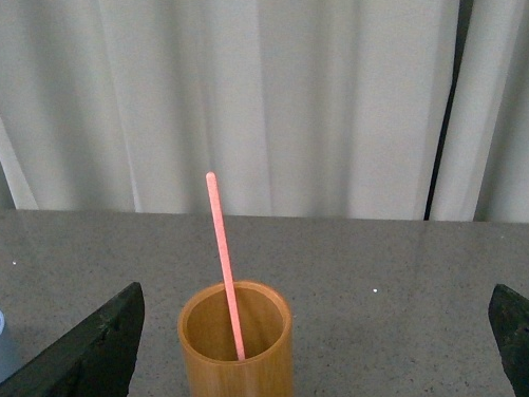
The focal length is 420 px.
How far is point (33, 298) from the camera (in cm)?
50.6
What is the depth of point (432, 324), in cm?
45.9
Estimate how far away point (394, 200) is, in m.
0.63
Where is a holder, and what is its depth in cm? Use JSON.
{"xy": [237, 375], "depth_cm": 26.6}
